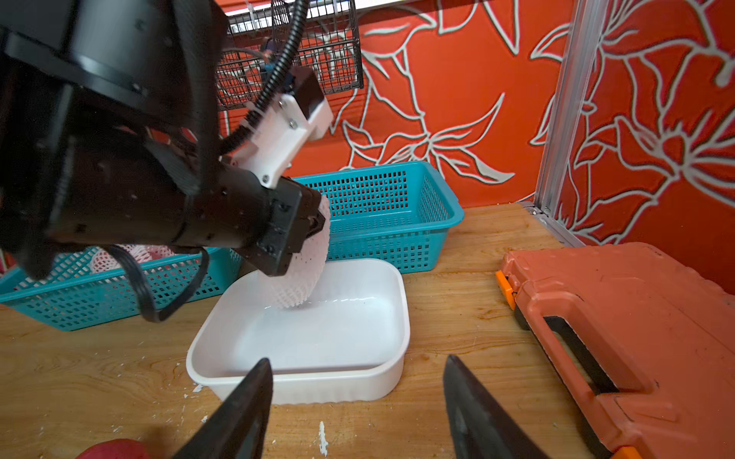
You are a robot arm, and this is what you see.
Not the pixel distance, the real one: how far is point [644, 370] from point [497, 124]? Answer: Approximately 48.7 centimetres
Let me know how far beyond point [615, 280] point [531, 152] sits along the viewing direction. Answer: Approximately 30.1 centimetres
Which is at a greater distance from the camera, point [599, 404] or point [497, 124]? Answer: Point [497, 124]
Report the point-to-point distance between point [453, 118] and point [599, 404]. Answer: Approximately 51.3 centimetres
